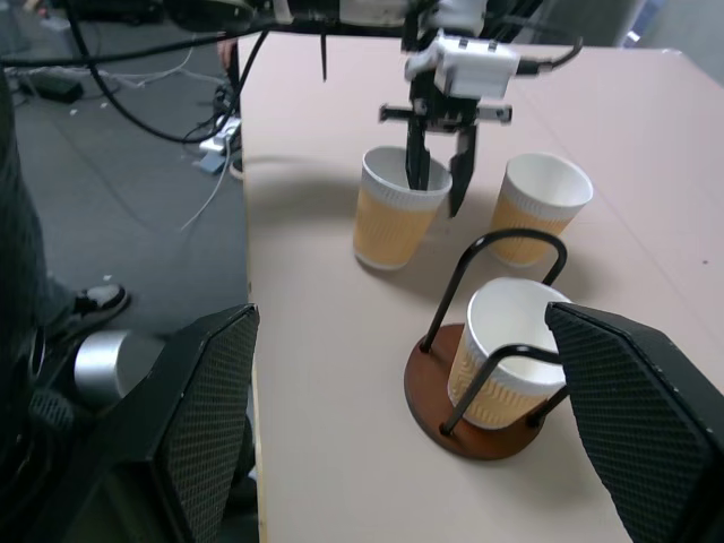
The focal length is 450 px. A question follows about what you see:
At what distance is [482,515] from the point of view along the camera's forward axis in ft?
0.907

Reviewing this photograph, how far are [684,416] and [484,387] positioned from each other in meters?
0.197

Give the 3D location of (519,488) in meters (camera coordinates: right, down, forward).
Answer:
(0.106, 0.140, 0.289)

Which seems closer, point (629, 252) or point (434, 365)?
point (434, 365)

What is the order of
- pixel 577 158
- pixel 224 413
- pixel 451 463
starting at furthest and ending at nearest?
1. pixel 577 158
2. pixel 451 463
3. pixel 224 413

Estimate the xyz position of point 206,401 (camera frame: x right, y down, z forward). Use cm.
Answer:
(-2.4, 2.0, 7.1)

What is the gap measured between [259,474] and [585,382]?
0.243 metres

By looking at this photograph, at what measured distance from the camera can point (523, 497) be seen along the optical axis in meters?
0.285

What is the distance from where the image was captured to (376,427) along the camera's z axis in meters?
0.306

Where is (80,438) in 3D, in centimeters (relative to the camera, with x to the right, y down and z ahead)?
(-21.8, 13.1, 35.1)

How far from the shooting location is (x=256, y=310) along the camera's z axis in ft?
0.337

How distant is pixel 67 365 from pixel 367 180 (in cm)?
32.3

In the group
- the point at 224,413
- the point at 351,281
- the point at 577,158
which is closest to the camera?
the point at 224,413

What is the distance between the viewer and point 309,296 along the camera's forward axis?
0.371m

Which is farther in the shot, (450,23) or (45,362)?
(45,362)

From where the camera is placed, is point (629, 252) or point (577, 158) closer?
point (629, 252)

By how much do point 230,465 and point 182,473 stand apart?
21 mm

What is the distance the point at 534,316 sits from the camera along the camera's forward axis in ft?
0.851

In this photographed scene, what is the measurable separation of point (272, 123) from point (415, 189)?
0.814 ft

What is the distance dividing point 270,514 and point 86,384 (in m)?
0.249

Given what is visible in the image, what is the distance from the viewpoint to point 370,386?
324 mm

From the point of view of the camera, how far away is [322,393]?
0.318 m

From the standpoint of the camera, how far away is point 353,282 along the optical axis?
1.265ft
